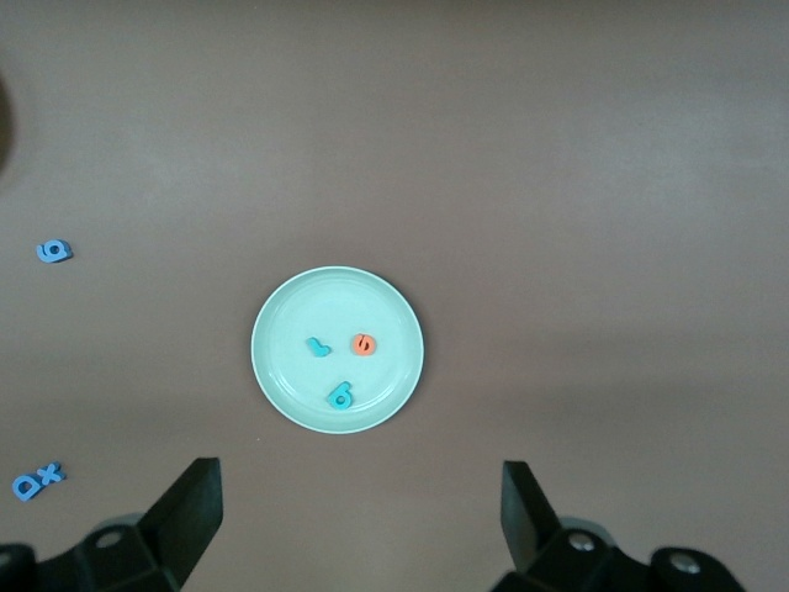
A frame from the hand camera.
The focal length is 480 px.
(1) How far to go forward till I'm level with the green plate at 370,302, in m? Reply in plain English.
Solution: The green plate at 370,302 is 0.400 m ahead.
